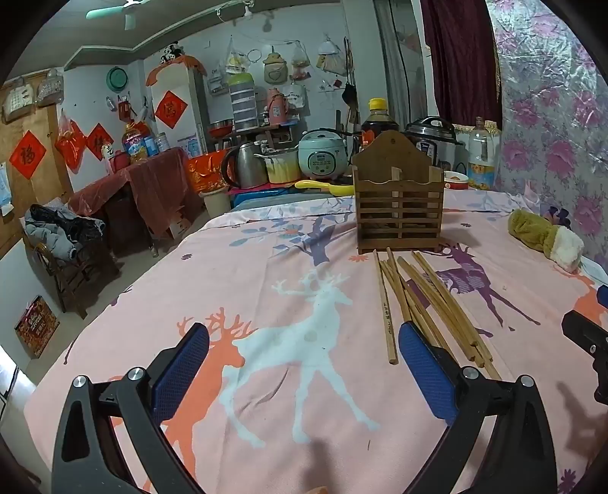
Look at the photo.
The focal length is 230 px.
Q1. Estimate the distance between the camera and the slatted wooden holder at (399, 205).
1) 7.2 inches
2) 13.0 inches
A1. 2) 13.0 inches

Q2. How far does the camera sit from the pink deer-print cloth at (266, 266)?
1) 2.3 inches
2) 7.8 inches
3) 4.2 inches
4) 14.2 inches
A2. 4) 14.2 inches

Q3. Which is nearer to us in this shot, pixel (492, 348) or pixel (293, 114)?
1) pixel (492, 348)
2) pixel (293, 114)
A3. 1) pixel (492, 348)

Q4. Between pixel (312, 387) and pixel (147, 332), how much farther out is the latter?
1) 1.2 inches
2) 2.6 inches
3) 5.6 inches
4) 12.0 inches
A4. 2) 2.6 inches

